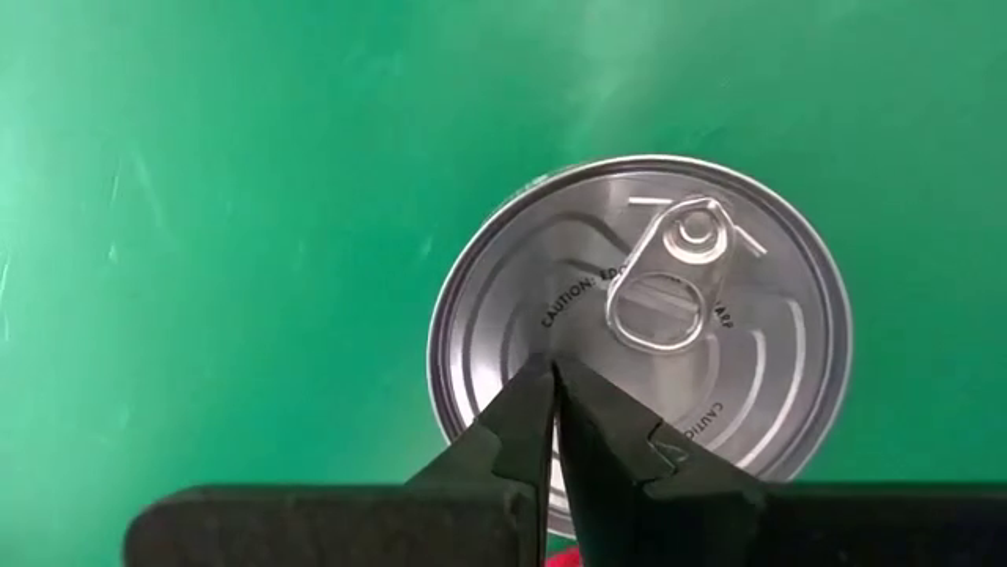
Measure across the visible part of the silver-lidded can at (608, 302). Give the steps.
Real span ≈ 9.9 cm
Edge pixels: (445, 282), (851, 334)
Span in the image = √((851 - 445)² + (334 - 282)²) = 409 px
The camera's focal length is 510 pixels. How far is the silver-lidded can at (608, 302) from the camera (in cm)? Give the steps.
Distance = focal length × real span / span in the image = 510 × 9.9 / 409 = 12.3 cm
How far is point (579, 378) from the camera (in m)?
0.092
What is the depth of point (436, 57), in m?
0.116
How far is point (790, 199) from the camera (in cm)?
12.3
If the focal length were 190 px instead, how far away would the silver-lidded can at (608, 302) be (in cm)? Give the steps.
Distance = focal length × real span / span in the image = 190 × 9.9 / 409 = 4.6 cm
